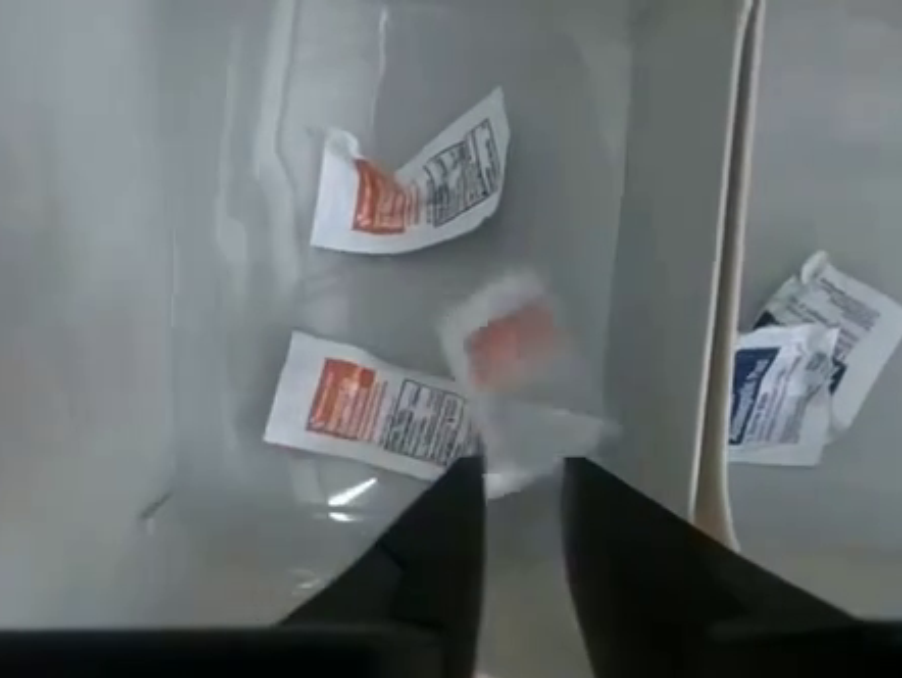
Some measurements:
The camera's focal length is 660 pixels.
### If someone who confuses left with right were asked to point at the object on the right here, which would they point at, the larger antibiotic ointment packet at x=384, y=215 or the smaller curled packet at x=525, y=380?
the larger antibiotic ointment packet

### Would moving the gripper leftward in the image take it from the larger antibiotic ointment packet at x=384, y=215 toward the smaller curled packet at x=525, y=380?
no

